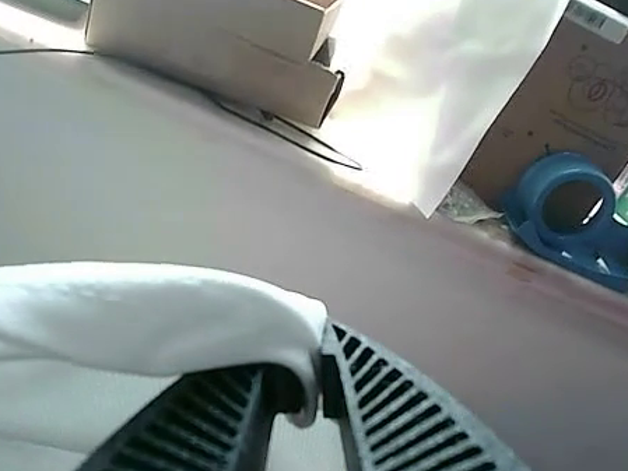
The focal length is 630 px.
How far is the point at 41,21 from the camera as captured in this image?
22.08 inches

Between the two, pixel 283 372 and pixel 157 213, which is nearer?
pixel 283 372

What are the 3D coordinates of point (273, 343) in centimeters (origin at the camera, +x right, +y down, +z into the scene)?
(-0.8, 2.1, 12.3)

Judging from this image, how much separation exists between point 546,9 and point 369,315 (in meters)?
0.32

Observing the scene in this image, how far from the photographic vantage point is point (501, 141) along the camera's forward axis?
0.66 metres

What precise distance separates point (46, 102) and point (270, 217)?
21.0cm

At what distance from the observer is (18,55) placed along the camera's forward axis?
528 millimetres

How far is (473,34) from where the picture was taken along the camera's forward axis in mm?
604

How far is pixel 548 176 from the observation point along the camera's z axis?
0.62 m

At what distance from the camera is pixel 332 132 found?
0.64 m

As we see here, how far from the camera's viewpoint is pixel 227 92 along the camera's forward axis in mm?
587

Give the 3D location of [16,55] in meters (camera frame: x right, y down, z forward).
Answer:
(-0.243, -0.148, 0.528)

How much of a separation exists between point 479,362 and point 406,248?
145mm

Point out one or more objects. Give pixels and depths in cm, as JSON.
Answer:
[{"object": "boxes", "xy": [216, 10], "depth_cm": 55.2}]

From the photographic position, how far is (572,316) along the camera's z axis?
59.5 cm

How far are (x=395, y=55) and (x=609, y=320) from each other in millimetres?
346

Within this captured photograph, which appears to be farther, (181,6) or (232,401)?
(181,6)
